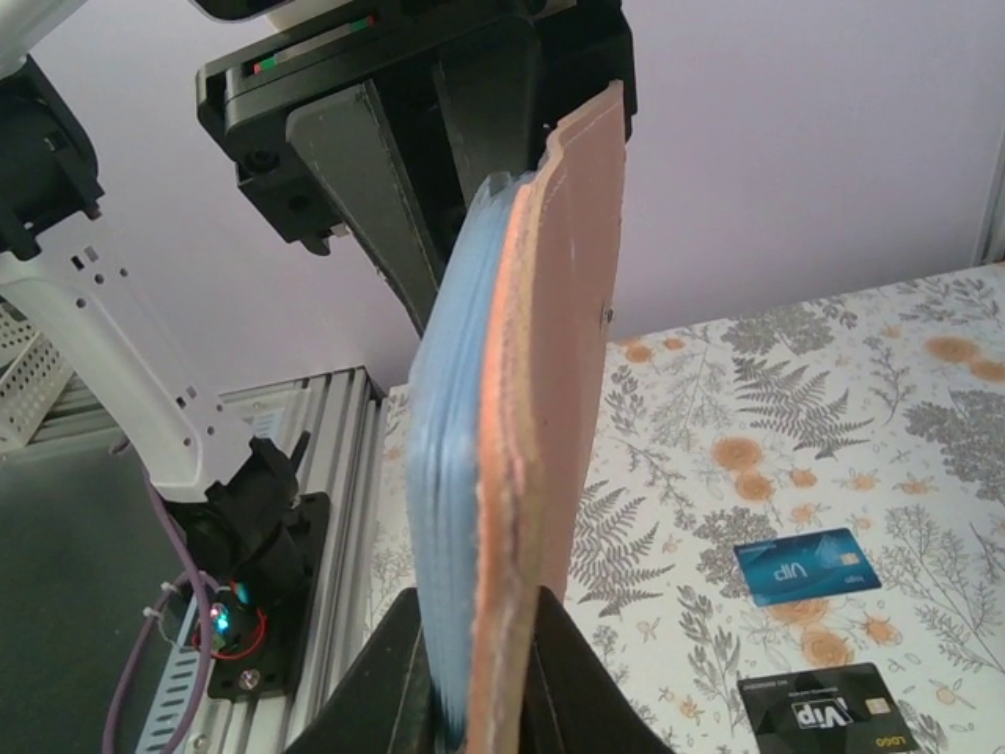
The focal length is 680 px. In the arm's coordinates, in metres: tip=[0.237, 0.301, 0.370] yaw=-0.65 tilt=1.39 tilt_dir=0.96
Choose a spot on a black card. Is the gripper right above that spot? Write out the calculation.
Black card: pixel (822, 710)
Spot straight below the gripper: below the image
Offset right in the image ~ 0.138 m
Offset up in the image ~ 0.160 m
Image right, in the arm's axes = (cos(yaw), sin(yaw)) = (cos(-0.65), sin(-0.65)) = (0.796, -0.605)
Image up, in the arm's axes = (-sin(yaw), cos(yaw)) = (0.605, 0.796)
Move = offset right * image right + offset up * image up = 0.138 * (0.796, -0.605) + 0.160 * (0.605, 0.796) = (0.207, 0.044) m
New position = tip + move = (0.237, 0.301) + (0.207, 0.044) = (0.444, 0.345) m
Distance to move = sqrt(0.207**2 + 0.044**2) = 0.212 m
Lined up (within 0.02 m)? 0.212 >= 0.02, so no
